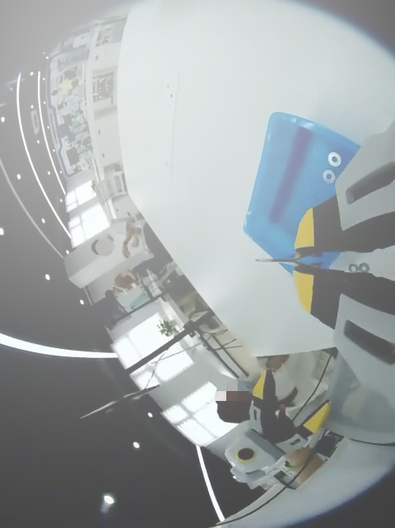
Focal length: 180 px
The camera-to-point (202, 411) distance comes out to 3.0 meters.
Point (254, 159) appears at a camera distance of 0.2 meters.
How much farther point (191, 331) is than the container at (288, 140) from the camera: 0.7 meters.
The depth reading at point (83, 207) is 4.6 meters.
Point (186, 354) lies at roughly 3.7 meters from the camera.
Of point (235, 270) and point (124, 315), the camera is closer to point (235, 270).
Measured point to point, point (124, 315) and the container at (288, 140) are 2.0 meters apart.
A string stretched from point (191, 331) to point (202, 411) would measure 3.9 meters.
